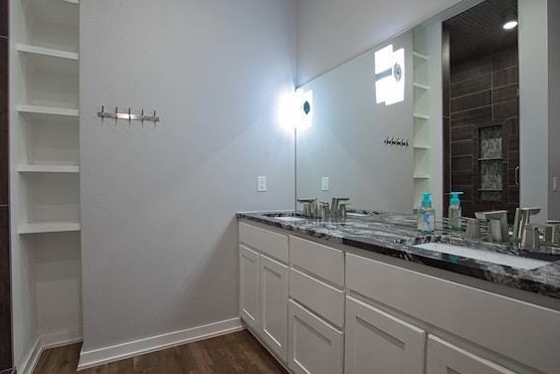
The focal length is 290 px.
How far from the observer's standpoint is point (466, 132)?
4.74 feet

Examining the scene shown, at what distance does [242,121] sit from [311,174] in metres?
0.70

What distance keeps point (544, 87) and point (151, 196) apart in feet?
6.91

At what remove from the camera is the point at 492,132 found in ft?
4.41

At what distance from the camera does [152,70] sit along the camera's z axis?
198 centimetres

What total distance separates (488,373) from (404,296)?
0.90ft

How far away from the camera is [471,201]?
4.69 feet

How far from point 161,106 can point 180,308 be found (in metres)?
1.43

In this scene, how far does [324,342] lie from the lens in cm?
134

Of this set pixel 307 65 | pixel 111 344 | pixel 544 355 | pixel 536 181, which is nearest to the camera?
pixel 544 355

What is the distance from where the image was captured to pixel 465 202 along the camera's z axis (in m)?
1.46

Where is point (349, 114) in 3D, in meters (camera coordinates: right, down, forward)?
(0.50, -0.52, 2.16)

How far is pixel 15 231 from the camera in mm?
1556

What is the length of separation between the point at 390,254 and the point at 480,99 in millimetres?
899

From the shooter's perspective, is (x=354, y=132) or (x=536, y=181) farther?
(x=354, y=132)

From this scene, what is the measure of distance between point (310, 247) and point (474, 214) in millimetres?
750

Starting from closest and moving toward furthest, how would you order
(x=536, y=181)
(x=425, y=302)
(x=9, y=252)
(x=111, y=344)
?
(x=425, y=302) → (x=536, y=181) → (x=9, y=252) → (x=111, y=344)

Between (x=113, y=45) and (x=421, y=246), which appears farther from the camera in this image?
(x=113, y=45)

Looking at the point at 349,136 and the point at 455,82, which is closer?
the point at 455,82

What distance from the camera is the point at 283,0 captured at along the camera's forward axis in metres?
2.54

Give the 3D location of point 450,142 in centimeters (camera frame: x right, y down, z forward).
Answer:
(85, -22, 152)

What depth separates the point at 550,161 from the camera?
3.90 feet

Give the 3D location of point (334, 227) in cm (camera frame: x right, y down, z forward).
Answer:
(29, 22, 159)
